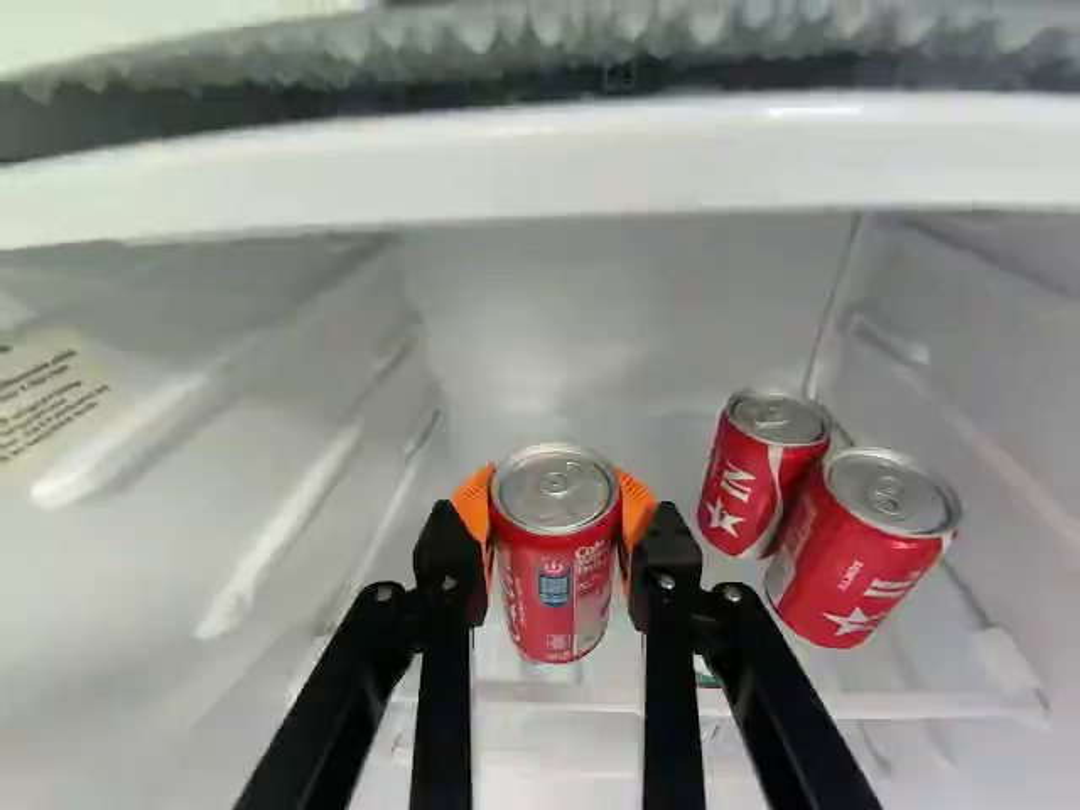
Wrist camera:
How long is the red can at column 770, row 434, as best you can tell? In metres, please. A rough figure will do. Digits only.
0.10
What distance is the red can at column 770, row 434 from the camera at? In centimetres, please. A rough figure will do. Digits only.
21
